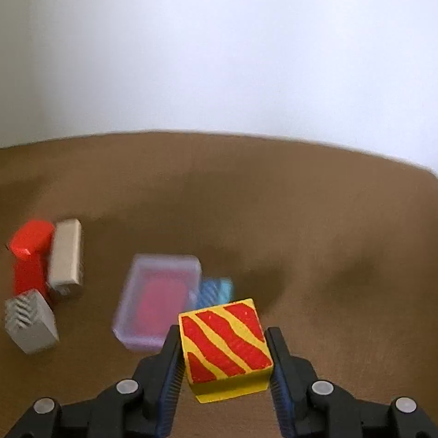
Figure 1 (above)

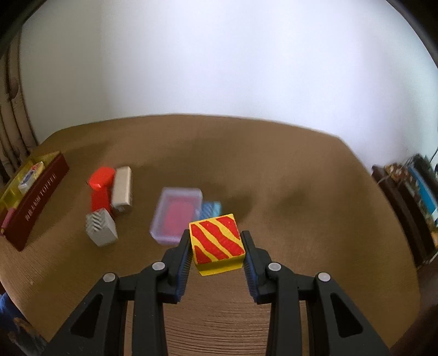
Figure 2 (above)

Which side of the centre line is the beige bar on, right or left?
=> left
